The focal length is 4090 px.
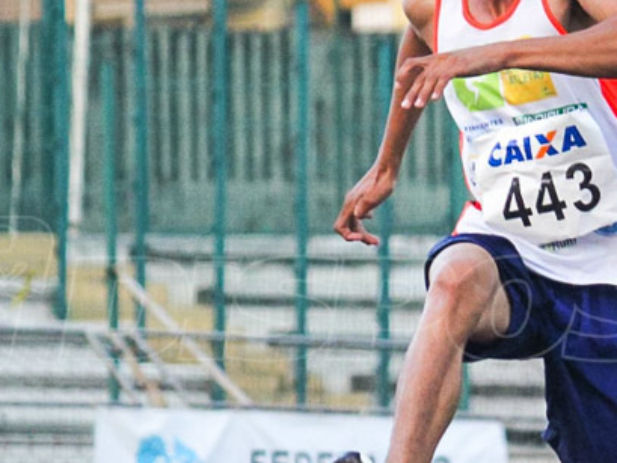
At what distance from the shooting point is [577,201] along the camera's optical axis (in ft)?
26.9

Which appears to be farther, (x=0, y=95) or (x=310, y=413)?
(x=0, y=95)

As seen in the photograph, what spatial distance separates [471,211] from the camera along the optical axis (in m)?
8.39

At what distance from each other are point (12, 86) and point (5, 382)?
5.09 meters

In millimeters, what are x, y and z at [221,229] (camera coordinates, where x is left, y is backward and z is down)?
(535, -25087, -9)

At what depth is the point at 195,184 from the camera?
27.8 metres

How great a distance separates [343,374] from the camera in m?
23.7

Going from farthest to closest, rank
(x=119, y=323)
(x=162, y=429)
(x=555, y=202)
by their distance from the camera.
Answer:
(x=119, y=323) > (x=162, y=429) > (x=555, y=202)

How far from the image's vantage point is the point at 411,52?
8.92m

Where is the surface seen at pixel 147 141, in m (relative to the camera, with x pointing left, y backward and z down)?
(1.04, -26.38, -0.58)

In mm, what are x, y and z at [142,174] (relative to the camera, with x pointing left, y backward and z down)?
(1044, -25816, -361)

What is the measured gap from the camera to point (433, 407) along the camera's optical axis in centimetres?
763

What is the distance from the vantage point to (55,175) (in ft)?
85.3

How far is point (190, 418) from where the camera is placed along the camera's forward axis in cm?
1990

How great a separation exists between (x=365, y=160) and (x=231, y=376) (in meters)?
3.78

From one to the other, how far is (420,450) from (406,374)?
0.17 metres

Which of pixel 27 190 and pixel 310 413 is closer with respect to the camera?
pixel 310 413

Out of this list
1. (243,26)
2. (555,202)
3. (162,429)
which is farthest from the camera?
(243,26)

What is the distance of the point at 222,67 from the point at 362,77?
3.02m

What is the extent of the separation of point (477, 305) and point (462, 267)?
0.09m

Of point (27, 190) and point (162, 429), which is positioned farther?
point (27, 190)

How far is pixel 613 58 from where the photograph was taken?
737cm

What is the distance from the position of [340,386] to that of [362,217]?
599 inches
